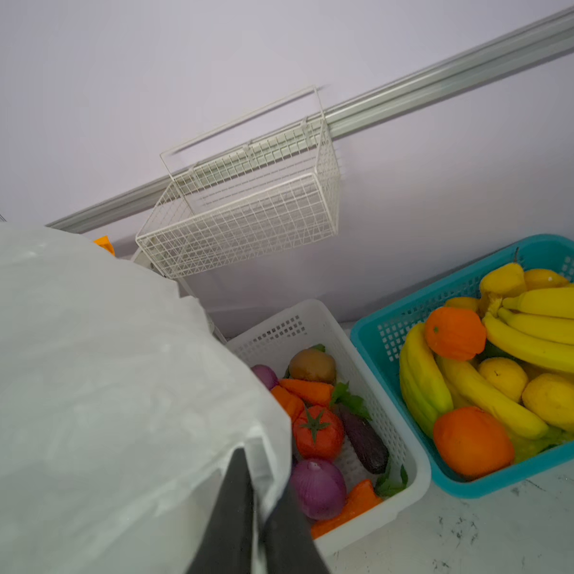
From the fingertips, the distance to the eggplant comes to 424 millimetres.
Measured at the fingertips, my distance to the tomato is 421 millimetres.
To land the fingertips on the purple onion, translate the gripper 88 millimetres right, 317 millimetres down and 189 millimetres forward.
